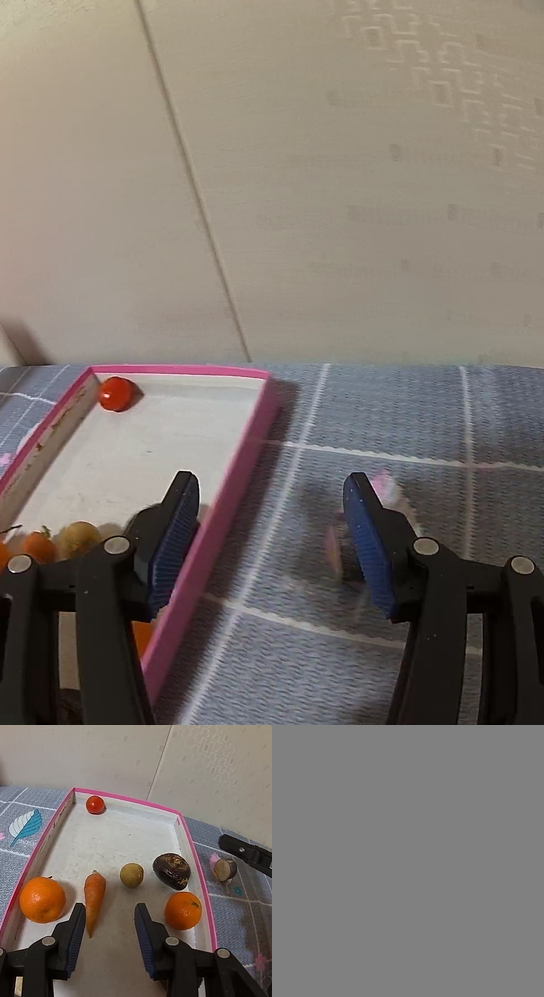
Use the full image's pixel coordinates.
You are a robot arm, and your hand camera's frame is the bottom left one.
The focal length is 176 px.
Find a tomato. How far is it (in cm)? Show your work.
Pixel: (95, 804)
Endpoints: (85, 805), (105, 805)
Apparent size = 105 - 85 = 20 px
Actual size ≈ 3.1 cm
Distance = focal length * actual size / apparent size = 176 * 3.1 / 20 = 27.3 cm
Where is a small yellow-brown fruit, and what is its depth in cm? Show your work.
Pixel: (131, 875)
Endpoints: (131, 862), (131, 888)
Apparent size = 888 - 862 = 26 px
Actual size ≈ 2.7 cm
Distance = focal length * actual size / apparent size = 176 * 2.7 / 26 = 18.3 cm
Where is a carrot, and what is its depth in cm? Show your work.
Pixel: (95, 894)
Endpoints: (86, 931), (97, 872)
Apparent size = sqrt((97 - 86)^2 + (931 - 872)^2) = 60 px
Actual size ≈ 5.8 cm
Distance = focal length * actual size / apparent size = 176 * 5.8 / 60 = 17.0 cm
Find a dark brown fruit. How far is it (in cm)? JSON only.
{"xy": [172, 867], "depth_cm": 19.0}
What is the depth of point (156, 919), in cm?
17.1
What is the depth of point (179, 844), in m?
0.257
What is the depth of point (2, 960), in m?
0.059
